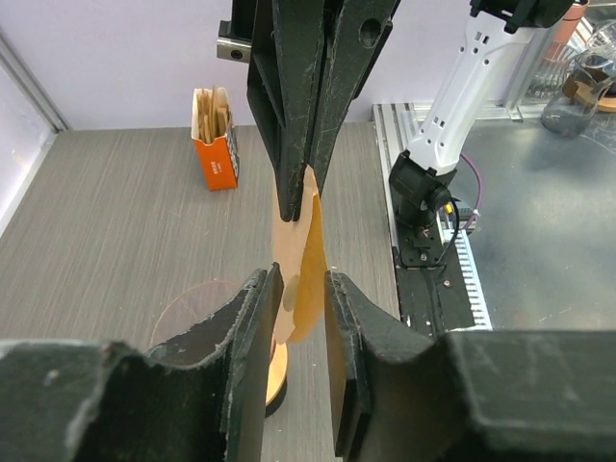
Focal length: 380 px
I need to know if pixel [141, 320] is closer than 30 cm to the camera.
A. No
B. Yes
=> A. No
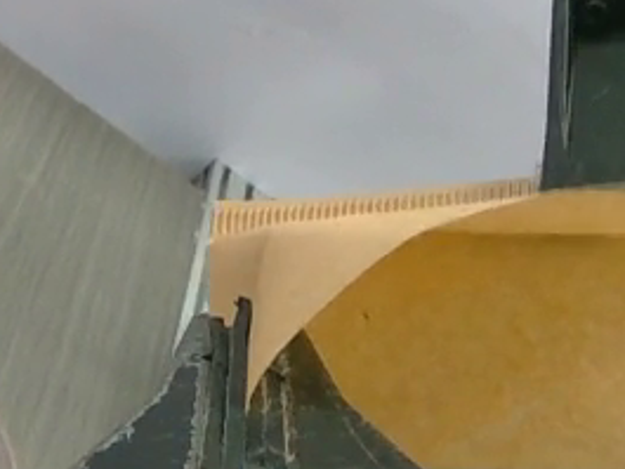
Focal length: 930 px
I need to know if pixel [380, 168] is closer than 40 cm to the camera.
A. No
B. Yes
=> A. No
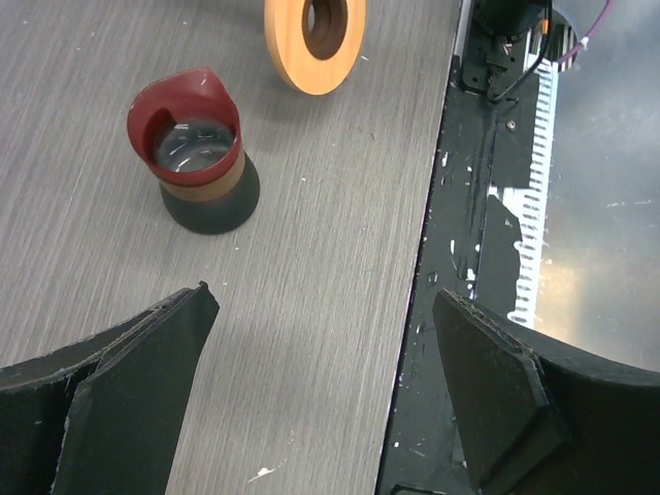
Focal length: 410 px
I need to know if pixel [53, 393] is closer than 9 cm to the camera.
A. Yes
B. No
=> A. Yes
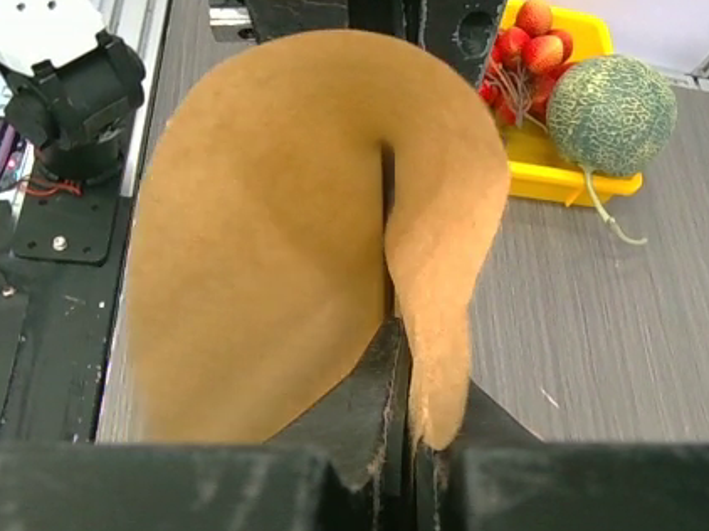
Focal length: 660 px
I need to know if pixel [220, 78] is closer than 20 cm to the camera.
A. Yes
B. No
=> A. Yes
